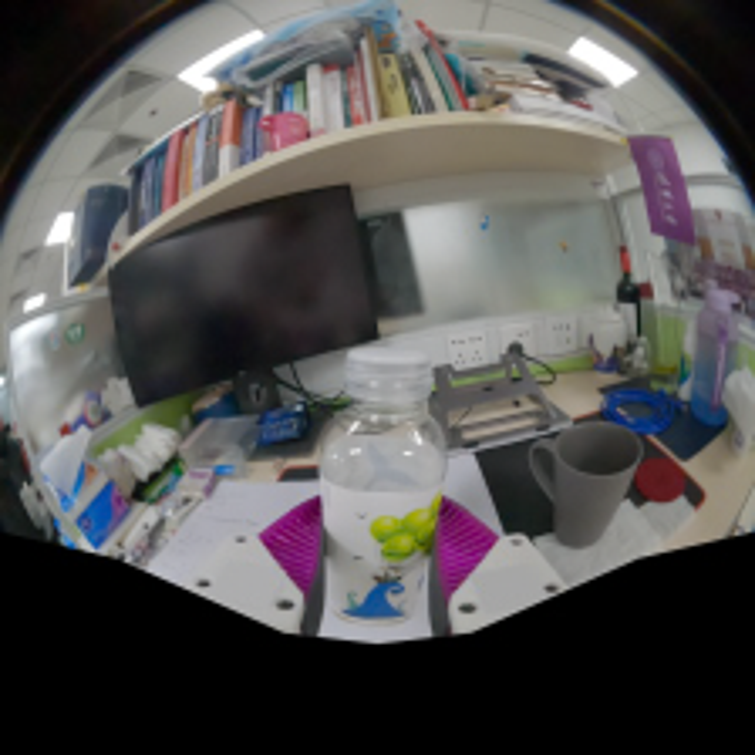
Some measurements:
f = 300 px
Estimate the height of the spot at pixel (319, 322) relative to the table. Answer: approx. 200 millimetres
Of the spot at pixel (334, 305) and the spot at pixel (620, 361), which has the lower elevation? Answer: the spot at pixel (620, 361)
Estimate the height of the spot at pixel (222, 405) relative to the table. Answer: approx. 78 millimetres
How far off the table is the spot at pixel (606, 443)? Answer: approx. 81 millimetres
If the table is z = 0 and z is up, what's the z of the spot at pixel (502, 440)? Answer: approx. 0 millimetres
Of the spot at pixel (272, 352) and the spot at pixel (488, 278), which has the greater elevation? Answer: the spot at pixel (488, 278)
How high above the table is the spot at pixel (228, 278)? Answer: approx. 329 millimetres
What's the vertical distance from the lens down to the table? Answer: approx. 243 millimetres
